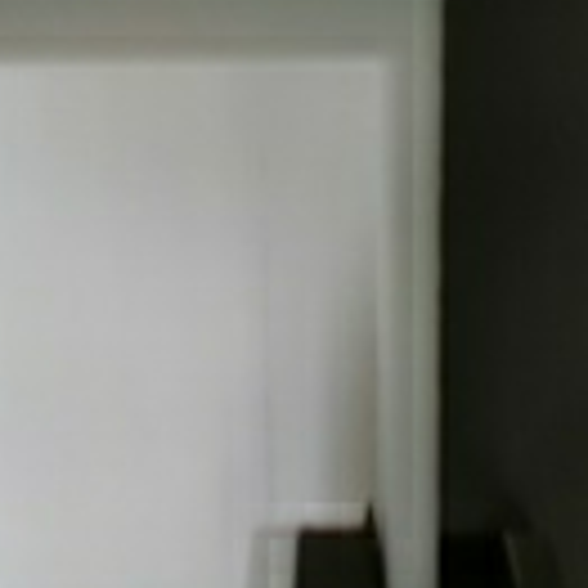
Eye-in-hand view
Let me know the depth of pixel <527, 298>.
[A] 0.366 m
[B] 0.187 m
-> [B] 0.187 m
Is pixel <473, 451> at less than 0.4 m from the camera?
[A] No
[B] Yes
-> [B] Yes
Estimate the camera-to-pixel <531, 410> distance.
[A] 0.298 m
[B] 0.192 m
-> [B] 0.192 m
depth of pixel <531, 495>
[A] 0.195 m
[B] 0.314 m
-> [A] 0.195 m
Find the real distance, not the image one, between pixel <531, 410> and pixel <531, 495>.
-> 0.014 m
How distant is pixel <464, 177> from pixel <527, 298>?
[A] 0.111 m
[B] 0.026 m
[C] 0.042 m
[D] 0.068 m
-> [B] 0.026 m
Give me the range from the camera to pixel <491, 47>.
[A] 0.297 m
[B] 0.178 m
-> [B] 0.178 m
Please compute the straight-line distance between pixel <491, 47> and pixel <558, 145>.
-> 0.024 m
